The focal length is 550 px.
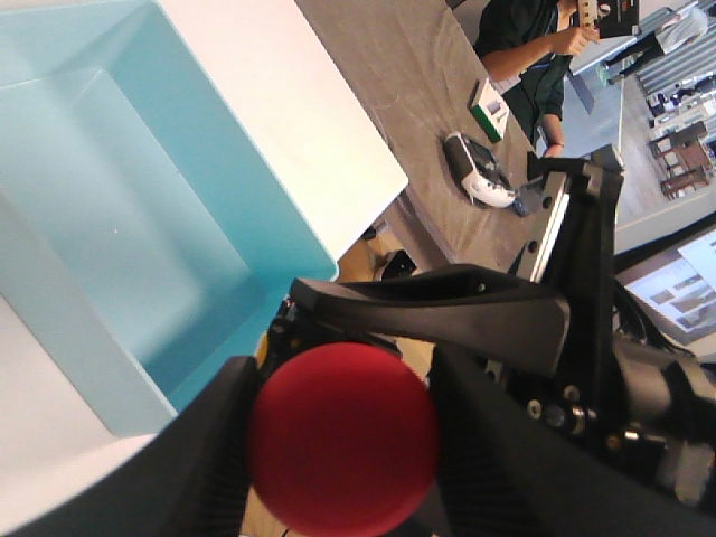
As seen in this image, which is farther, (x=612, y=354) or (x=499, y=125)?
(x=499, y=125)

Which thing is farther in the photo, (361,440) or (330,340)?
(330,340)

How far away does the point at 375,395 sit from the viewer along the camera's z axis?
103 millimetres

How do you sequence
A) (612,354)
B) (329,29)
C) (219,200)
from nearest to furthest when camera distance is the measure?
(612,354), (219,200), (329,29)

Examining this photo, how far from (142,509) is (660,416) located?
16.3 cm

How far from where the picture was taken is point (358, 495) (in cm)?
9.8

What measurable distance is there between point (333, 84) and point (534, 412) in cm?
80.8

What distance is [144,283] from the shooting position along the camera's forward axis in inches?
20.25

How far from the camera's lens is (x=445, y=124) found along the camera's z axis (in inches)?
48.09

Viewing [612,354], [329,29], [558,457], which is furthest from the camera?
[329,29]

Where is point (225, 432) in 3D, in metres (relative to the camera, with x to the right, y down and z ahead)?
(-0.022, 0.031, 0.090)

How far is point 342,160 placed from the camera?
846mm

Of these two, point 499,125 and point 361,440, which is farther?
point 499,125

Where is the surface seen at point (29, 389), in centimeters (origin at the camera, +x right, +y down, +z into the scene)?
(-24.6, 10.9, 41.4)

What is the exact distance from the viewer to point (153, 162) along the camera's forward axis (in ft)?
1.88

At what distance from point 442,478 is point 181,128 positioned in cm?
53.0

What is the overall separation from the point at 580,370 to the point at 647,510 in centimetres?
10.9

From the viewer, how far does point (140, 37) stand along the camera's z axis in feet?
1.77

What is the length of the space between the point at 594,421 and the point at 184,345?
1.415 ft

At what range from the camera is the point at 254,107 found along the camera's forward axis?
2.403ft

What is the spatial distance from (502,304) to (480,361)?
23mm

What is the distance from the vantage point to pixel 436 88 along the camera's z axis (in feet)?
4.13

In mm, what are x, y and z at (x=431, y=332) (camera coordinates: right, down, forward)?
(21, 26, 159)
